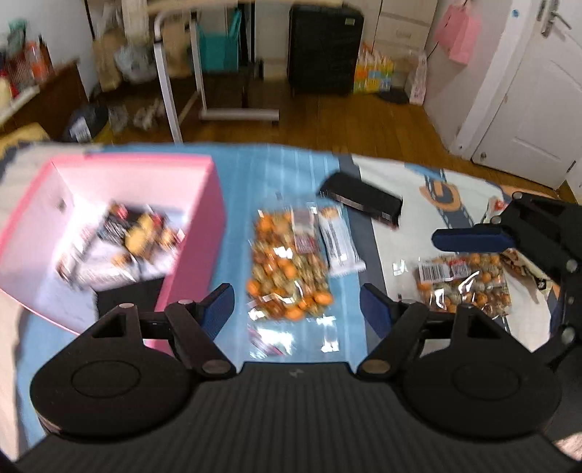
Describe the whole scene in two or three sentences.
A black gripper reaches over a surface covered with a blue, white and patterned cloth, where clear packs of orange and brown pieces lie beside a few smaller items. An open pink box with a white inside stands on the left, holding some packaged items. Behind the surface are a wooden floor, metal legs, a black bin-like object and a white door.

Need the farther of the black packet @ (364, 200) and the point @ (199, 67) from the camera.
the point @ (199, 67)

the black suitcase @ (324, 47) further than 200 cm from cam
no

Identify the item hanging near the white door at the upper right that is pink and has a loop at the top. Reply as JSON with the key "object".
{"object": "pink bag"}

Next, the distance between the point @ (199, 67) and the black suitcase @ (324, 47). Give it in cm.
62.1 cm

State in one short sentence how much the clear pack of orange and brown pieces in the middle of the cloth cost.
I can't tell its price from the photo.

